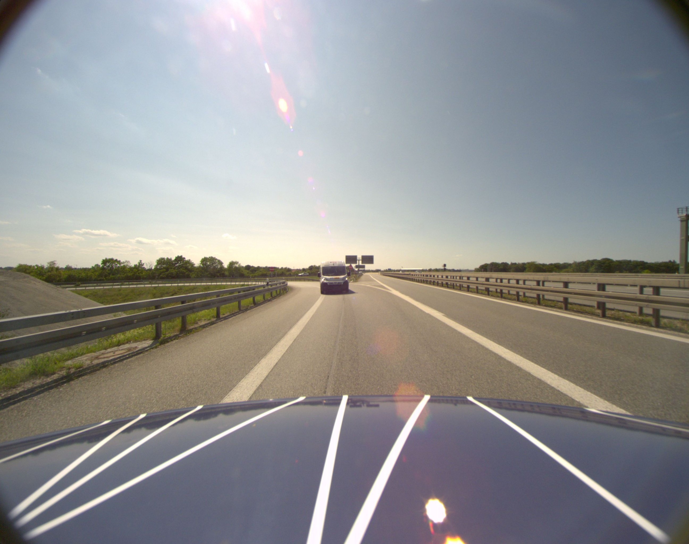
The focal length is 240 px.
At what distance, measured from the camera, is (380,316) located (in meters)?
8.66

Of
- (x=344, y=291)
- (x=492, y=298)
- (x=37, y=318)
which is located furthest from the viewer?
(x=37, y=318)

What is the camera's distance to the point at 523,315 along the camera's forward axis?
838cm

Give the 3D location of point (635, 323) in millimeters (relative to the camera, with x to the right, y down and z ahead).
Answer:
(8700, 1450, 7266)

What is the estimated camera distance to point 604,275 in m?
24.8

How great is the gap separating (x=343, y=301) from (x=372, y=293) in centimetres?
470

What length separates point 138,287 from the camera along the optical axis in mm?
66547

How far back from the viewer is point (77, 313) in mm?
31463

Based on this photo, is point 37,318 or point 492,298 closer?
point 492,298

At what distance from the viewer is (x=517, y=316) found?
810 centimetres

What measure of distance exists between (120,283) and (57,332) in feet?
324

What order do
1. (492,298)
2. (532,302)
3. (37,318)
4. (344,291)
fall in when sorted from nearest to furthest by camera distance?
(532,302)
(492,298)
(344,291)
(37,318)

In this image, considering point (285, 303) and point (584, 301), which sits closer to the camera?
point (584, 301)

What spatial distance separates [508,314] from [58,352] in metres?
11.3

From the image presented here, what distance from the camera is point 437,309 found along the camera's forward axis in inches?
381

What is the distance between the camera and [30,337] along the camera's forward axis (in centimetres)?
359

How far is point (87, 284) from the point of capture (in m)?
74.0

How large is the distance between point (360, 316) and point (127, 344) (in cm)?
670

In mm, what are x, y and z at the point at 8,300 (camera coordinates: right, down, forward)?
(-37786, 2924, 27073)

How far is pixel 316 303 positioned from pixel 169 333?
6.87m

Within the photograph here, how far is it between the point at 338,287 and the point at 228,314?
26.9 feet

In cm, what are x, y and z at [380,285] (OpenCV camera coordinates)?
(365, 118, 2524)

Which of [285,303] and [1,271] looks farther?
[1,271]
